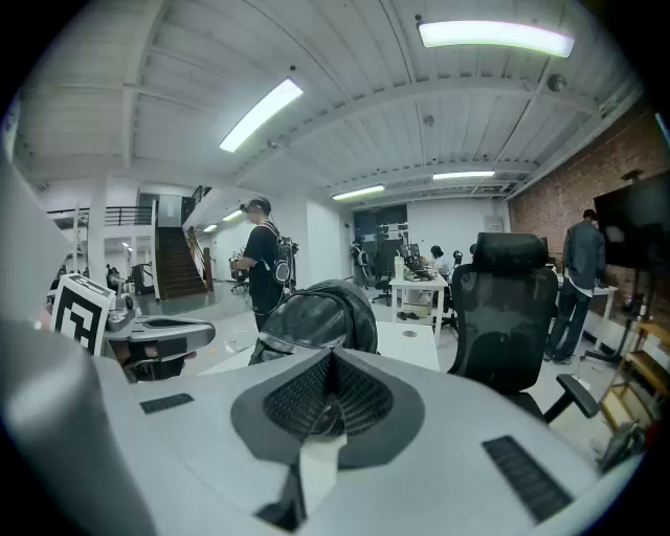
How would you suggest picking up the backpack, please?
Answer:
Please grip it firmly by a strap or top handle, if it has one, and lift it slowly in case it is heavy.
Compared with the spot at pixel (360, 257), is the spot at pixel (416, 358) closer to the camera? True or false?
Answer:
true
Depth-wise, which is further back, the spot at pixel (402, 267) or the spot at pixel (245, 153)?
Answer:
The spot at pixel (245, 153), by depth.
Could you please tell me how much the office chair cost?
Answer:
Sorry, the photo can't show that.
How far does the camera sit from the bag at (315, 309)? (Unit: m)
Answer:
0.30 m from the camera.
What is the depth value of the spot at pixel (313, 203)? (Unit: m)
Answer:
I'd estimate 3.52 m.
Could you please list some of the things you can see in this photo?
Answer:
I can see a black backpack, an office chair, white tables, a staircase, a large dark screen, ceiling lights and a few people.
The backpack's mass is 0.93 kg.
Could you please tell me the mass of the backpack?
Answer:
It is 0.93 kg.
